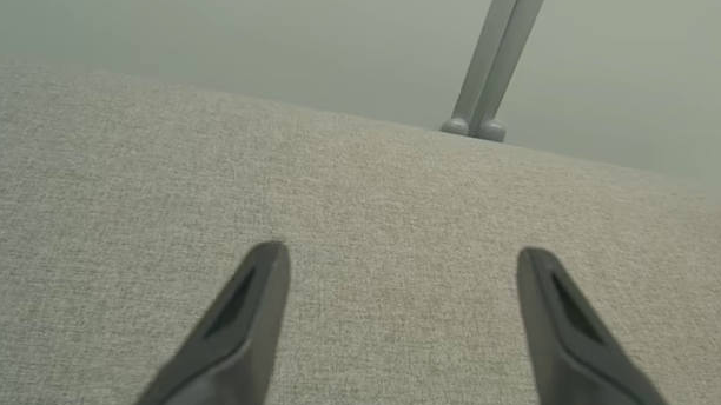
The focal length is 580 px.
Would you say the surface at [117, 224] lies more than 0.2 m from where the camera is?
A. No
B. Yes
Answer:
B
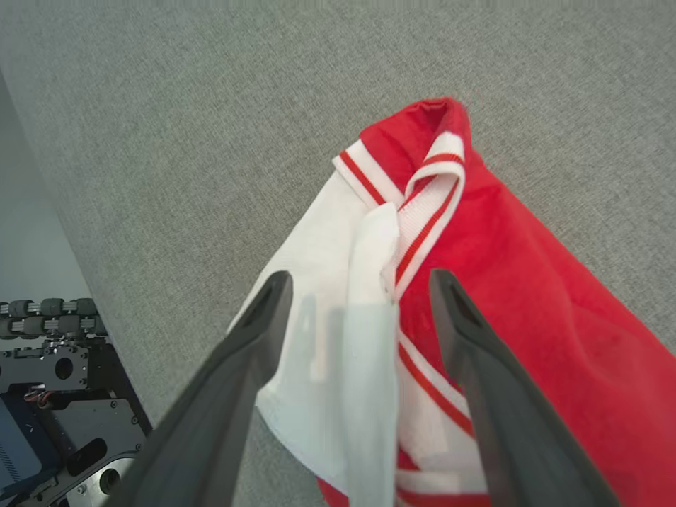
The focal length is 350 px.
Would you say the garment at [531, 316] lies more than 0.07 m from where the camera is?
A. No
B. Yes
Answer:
B
